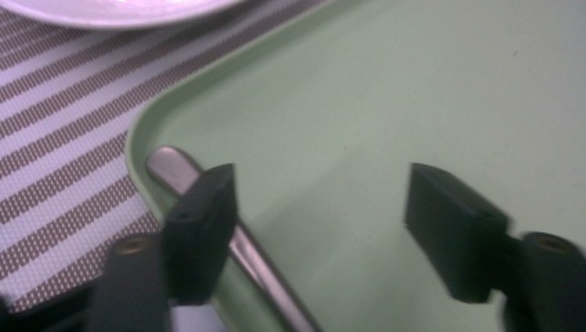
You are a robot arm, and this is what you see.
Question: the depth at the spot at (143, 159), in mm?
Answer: That's 138 mm.

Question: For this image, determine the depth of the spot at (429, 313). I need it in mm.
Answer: Its depth is about 120 mm.

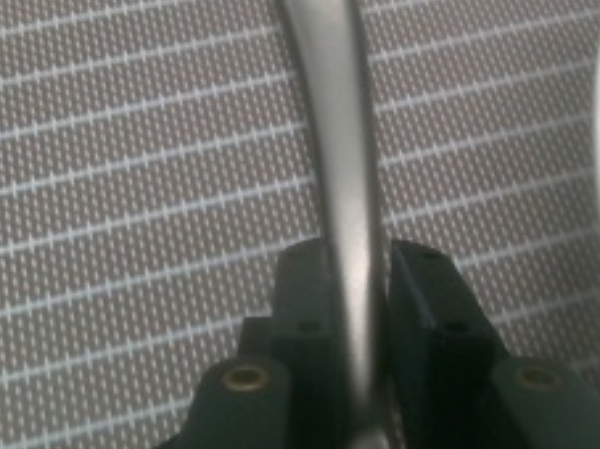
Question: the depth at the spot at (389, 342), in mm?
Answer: That's 93 mm.

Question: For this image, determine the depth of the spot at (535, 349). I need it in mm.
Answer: Its depth is about 110 mm.

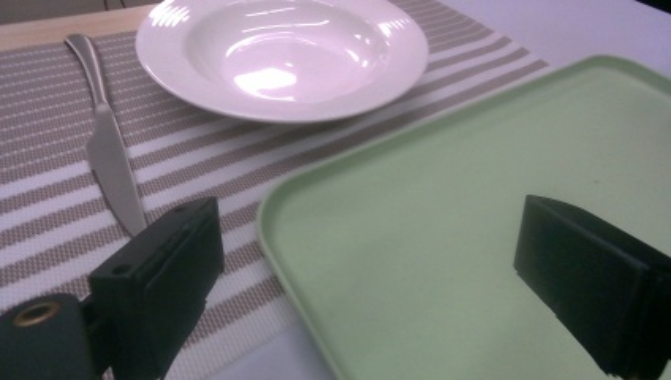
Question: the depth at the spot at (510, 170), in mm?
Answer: That's 229 mm.

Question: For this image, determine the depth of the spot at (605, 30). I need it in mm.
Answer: Its depth is about 395 mm.

